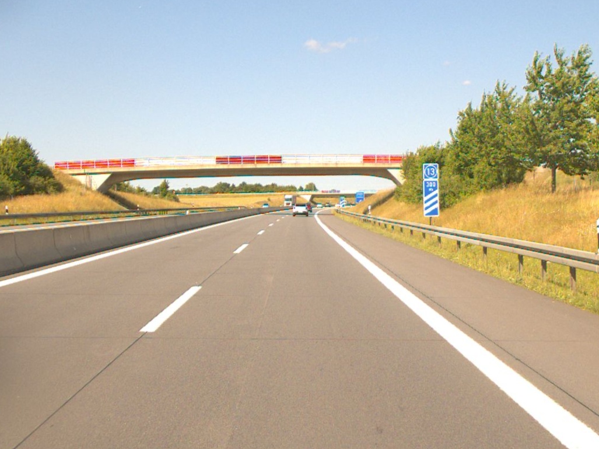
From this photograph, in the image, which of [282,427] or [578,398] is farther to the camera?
[578,398]

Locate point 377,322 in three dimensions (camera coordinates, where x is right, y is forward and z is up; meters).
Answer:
(0.99, 12.03, -1.19)

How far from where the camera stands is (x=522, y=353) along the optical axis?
9.67 meters

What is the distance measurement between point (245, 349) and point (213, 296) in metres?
5.51

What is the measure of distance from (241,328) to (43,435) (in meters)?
5.39

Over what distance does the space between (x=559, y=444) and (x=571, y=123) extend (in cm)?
4275

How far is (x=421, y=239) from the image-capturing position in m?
35.5

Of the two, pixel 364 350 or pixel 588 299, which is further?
pixel 588 299

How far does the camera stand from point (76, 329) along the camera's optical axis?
1120 cm

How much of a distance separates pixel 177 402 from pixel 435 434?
204cm

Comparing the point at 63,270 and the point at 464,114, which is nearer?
the point at 63,270

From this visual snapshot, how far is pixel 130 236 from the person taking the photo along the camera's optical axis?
3576 centimetres

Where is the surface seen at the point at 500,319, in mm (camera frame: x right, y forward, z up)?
(2666, 12519, -1208)

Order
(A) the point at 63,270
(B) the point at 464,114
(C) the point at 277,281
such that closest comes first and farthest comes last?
(C) the point at 277,281, (A) the point at 63,270, (B) the point at 464,114

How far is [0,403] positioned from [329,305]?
734 cm

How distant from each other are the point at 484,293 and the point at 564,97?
3299 cm

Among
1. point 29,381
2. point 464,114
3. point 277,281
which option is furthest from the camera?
point 464,114

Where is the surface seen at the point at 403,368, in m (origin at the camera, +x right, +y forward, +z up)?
(0.97, 8.85, -1.28)

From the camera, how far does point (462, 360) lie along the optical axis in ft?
30.7

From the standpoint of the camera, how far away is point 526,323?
12139mm

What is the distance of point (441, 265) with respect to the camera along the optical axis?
23623 millimetres

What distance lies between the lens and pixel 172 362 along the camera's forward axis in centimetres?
903

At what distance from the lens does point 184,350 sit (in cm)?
989
